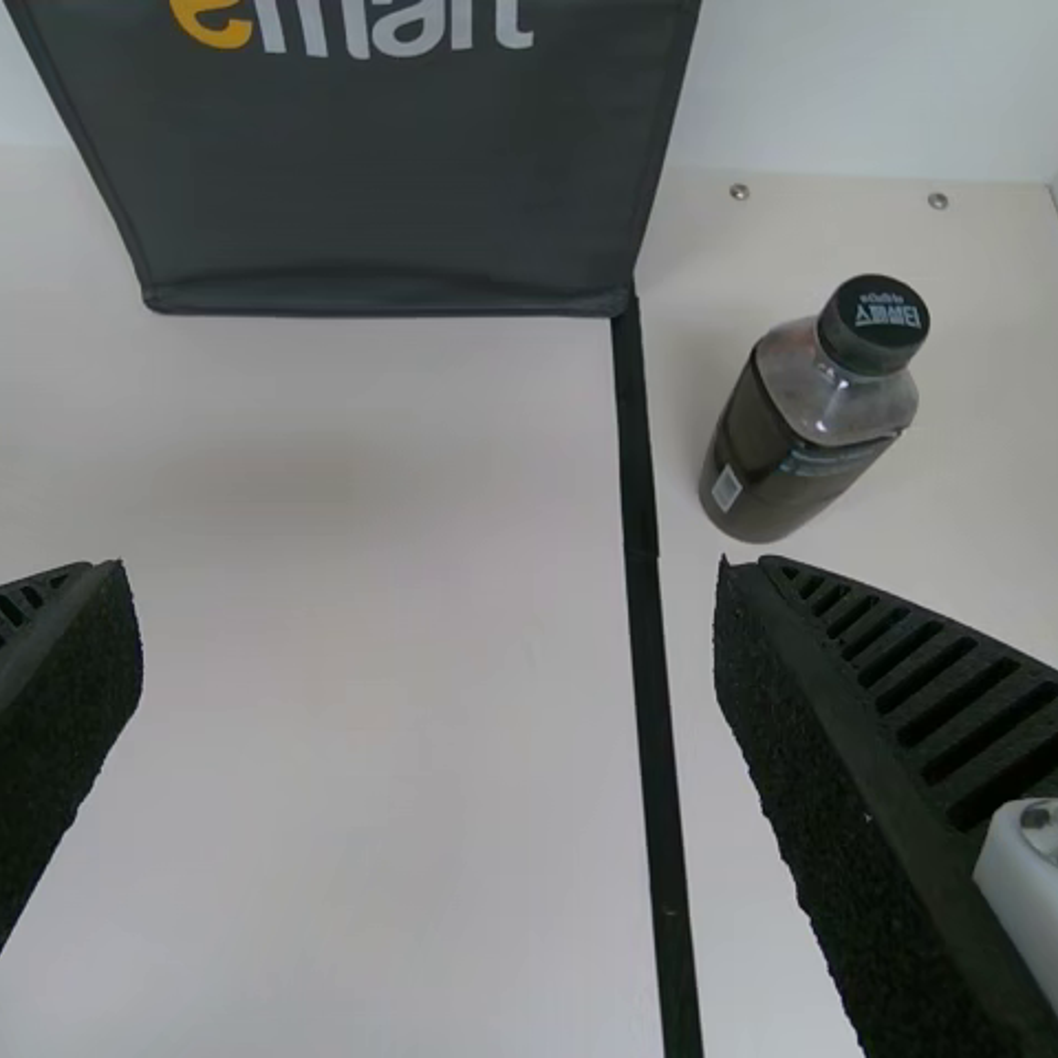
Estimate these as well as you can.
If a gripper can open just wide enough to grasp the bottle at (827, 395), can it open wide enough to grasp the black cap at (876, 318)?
yes
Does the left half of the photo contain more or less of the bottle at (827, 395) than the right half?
less
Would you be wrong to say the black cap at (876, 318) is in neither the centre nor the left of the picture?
no
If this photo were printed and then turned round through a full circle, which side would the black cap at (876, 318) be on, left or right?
right
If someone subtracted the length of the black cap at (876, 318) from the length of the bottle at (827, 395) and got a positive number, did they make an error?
no
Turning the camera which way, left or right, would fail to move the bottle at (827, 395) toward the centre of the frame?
left
